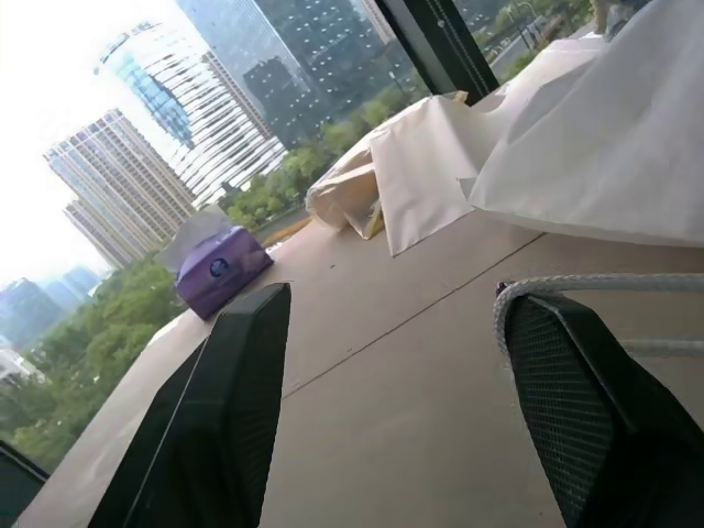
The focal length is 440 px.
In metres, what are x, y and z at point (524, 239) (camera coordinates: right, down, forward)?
(0.102, -0.016, 0.256)

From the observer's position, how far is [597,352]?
0.067 m

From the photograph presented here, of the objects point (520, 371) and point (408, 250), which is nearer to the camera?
point (520, 371)

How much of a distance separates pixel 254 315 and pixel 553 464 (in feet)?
0.195

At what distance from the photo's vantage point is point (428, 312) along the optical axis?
25.6 cm

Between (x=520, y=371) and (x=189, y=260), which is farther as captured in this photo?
(x=189, y=260)

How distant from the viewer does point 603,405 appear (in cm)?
6.1

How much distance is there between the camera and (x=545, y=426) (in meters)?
0.080

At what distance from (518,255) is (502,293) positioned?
0.163 meters

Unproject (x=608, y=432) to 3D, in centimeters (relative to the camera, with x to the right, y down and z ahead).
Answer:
(3.6, 2.3, 6.0)

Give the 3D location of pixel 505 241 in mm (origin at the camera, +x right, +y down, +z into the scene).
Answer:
(96, -16, 269)

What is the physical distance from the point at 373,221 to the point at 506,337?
32.8 cm

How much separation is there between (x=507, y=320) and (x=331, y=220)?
1.130 feet

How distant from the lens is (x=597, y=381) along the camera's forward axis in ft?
0.208

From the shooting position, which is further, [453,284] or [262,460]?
[453,284]

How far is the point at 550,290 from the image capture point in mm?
89

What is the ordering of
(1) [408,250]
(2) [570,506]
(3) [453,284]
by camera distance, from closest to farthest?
(2) [570,506] → (3) [453,284] → (1) [408,250]

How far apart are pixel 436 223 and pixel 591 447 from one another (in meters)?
0.305

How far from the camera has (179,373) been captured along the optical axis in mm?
66

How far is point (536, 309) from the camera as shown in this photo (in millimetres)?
83

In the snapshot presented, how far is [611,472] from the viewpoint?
0.061 metres

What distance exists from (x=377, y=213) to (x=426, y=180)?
0.222ft

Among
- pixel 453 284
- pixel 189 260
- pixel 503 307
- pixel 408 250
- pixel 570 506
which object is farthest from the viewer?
pixel 189 260
